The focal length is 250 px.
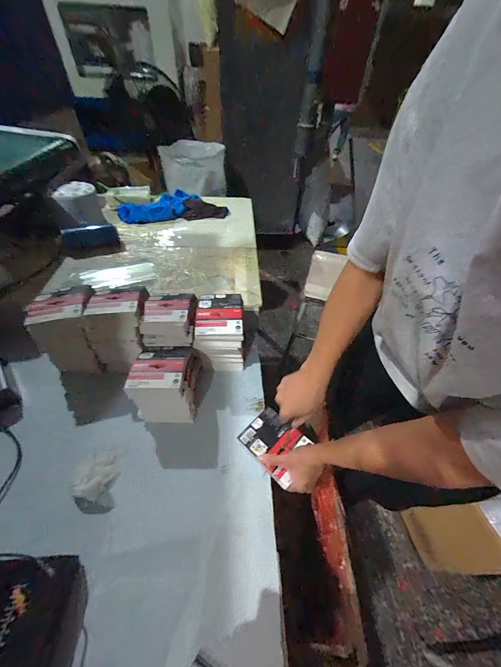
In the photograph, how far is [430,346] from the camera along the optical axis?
264mm

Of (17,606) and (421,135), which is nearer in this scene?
(421,135)

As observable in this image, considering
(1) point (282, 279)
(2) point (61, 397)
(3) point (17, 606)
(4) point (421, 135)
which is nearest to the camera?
(4) point (421, 135)

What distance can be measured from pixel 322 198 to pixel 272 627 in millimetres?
2363

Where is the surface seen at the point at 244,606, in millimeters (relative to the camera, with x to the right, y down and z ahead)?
(-8, 393, 363)

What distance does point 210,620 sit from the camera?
0.352 m

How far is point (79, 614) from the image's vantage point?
0.338 meters

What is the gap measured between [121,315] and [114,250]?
1.415 ft

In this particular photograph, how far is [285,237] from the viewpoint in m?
2.098

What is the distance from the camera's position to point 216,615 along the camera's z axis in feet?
1.168

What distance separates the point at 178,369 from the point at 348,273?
348mm

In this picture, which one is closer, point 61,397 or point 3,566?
point 3,566

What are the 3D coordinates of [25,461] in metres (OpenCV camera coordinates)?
(-0.412, 0.234, 0.462)

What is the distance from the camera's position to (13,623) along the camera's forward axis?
0.309 m

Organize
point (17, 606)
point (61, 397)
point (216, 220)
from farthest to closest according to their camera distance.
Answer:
1. point (216, 220)
2. point (61, 397)
3. point (17, 606)

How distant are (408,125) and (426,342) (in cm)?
20.4

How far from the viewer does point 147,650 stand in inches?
12.87

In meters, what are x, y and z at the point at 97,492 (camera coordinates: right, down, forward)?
(-0.261, 0.272, 0.430)

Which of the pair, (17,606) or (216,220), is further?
(216,220)

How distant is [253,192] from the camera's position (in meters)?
1.742

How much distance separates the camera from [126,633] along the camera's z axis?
335 millimetres

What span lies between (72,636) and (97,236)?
2.957 feet

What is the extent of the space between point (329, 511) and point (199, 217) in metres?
1.048
